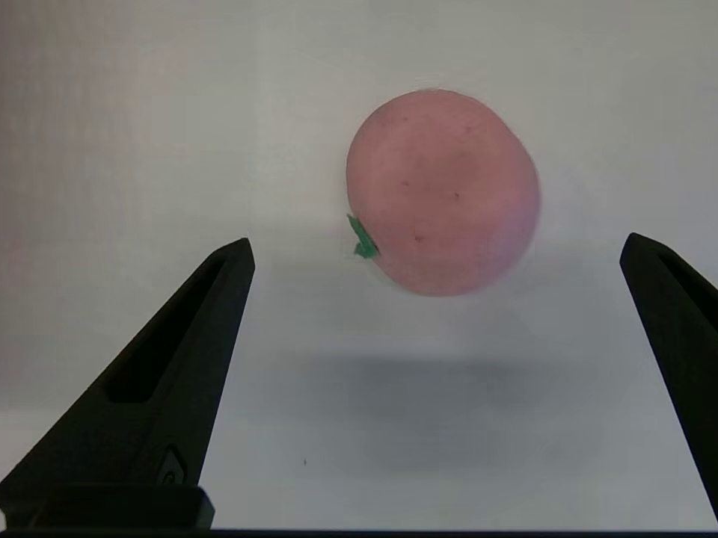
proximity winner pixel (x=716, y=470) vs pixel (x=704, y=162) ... Pixel (x=716, y=470)
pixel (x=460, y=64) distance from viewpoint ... 7 inches
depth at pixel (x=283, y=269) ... 7 inches
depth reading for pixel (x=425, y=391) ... 7 inches
